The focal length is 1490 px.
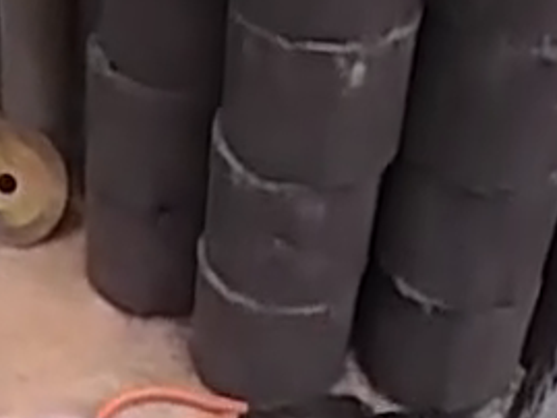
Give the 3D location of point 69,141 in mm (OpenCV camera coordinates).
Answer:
(-154, -50, 1100)

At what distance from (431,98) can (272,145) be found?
90 mm

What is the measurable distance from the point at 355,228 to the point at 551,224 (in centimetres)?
12.3

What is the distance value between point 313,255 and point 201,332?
0.14 m

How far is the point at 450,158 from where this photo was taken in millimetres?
863

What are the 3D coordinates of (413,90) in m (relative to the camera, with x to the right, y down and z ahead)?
(0.072, -0.064, 0.832)

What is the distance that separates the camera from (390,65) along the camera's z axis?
807mm

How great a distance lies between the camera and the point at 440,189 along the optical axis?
887 millimetres

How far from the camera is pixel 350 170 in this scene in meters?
0.85

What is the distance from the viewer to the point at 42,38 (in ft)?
3.40

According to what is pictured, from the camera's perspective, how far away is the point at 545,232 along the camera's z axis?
922mm

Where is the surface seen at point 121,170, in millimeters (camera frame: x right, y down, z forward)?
(-101, -25, 957)

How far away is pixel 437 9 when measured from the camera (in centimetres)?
80.4

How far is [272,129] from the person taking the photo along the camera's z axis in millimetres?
834

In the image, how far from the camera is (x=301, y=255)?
0.90 m
